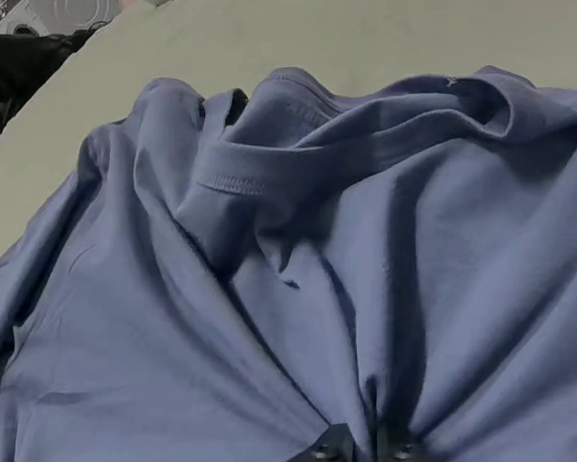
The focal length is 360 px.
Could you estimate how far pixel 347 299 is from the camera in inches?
4.63

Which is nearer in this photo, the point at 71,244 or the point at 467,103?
the point at 467,103

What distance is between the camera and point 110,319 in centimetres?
15.4

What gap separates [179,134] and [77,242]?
97 millimetres

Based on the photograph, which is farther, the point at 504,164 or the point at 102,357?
the point at 102,357

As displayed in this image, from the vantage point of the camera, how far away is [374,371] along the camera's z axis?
3.81 inches

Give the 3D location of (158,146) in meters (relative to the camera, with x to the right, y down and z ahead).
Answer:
(-0.068, -0.044, 0.176)

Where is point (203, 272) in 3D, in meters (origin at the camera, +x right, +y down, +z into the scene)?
(-0.035, 0.016, 0.143)

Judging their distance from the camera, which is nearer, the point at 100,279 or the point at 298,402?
the point at 298,402

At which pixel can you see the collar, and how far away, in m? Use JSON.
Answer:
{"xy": [234, 185], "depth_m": 0.139}

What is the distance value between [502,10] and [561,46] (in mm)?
71

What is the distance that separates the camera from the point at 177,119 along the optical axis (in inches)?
7.29

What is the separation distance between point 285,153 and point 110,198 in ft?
0.364

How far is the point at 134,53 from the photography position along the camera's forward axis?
39.8 cm

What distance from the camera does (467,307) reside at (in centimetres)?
10.1

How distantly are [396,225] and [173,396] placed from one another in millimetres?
105

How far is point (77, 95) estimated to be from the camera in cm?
39.1

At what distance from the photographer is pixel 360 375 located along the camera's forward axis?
0.099m
